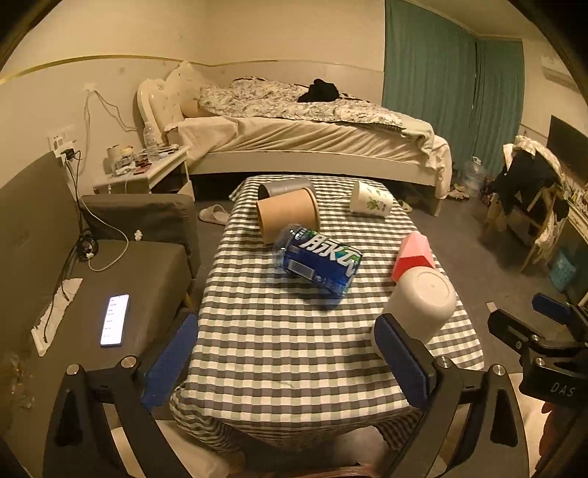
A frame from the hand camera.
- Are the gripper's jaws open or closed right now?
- They are open.
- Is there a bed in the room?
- Yes, there is.
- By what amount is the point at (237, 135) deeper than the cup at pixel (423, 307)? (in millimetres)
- 1024 mm.
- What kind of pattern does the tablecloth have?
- It has a black and white checked pattern.
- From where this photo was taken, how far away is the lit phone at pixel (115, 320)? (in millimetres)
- 439 mm.
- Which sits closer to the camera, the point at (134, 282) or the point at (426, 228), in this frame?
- The point at (134, 282).
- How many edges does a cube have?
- A cube has twelve edges.
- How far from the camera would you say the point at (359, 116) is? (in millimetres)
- 1108 mm.
